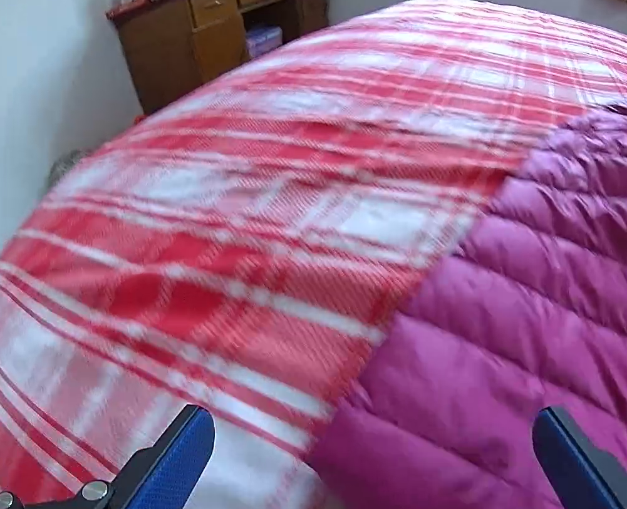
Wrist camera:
Of the surface at [278, 426] and the surface at [114, 303], nearest the camera position is the surface at [278, 426].
The z-distance from the camera to the surface at [206, 341] is seven inches.
Looking through the camera, the surface at [277, 205] is about ten inches away.
Between the surface at [61, 225] and the surface at [185, 107], the one more in the foreground is the surface at [61, 225].
